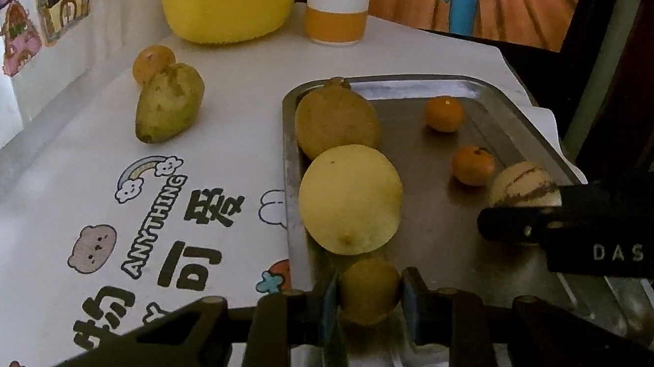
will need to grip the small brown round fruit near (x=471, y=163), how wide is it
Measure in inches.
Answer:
About 1.2 inches.
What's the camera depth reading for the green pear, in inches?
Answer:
About 9.4 inches.
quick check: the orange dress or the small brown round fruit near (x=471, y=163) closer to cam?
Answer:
The small brown round fruit.
